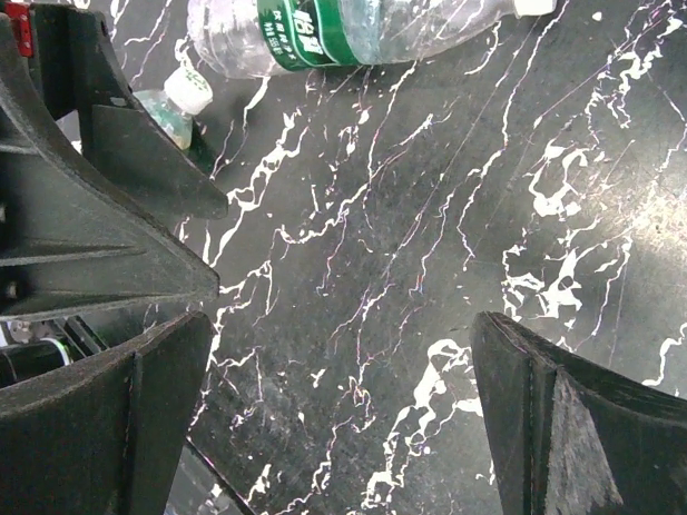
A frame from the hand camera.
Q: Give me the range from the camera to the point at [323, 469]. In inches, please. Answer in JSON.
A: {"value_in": 13.6}
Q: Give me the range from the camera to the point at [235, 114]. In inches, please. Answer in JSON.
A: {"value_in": 15.0}
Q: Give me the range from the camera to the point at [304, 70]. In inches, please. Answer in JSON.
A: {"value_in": 13.8}
